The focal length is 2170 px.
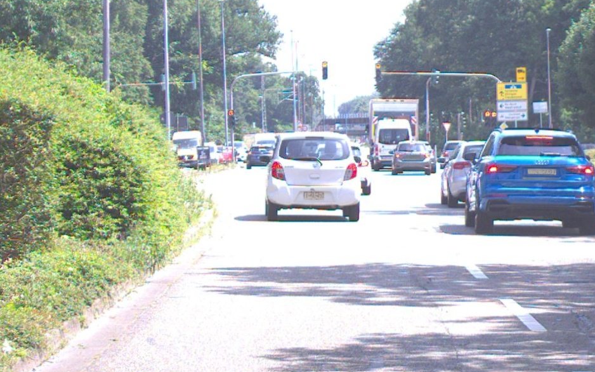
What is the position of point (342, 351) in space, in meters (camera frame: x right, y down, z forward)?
(0.31, 1.12, 14.88)

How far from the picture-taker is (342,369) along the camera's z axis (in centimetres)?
1374

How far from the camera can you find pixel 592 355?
14.7 m

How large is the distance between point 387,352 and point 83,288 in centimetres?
287

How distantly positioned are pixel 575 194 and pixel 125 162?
9904 mm

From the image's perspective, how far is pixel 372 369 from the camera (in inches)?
543

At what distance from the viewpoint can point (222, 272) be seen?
74.8ft

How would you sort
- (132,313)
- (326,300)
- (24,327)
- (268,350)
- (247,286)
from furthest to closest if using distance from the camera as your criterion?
(247,286)
(326,300)
(132,313)
(268,350)
(24,327)

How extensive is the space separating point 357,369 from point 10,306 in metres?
3.07

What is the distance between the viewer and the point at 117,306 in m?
17.5

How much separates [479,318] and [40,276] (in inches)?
138

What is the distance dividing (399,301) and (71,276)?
3.28 metres

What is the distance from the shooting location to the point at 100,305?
1659 centimetres

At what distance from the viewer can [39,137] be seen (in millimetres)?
18402

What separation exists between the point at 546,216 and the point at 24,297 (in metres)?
16.6

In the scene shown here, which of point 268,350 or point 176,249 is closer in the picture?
point 268,350

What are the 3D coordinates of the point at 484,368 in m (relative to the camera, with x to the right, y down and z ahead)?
(1.21, 1.17, 13.98)

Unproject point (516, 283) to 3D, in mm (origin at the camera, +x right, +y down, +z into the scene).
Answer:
(2155, 952, 21334)

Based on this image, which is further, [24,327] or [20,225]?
[20,225]

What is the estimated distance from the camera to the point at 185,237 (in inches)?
974

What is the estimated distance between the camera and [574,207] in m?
31.5

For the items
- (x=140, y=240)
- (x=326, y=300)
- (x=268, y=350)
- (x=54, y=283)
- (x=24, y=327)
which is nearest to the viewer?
(x=24, y=327)

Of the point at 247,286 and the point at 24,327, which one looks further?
the point at 247,286
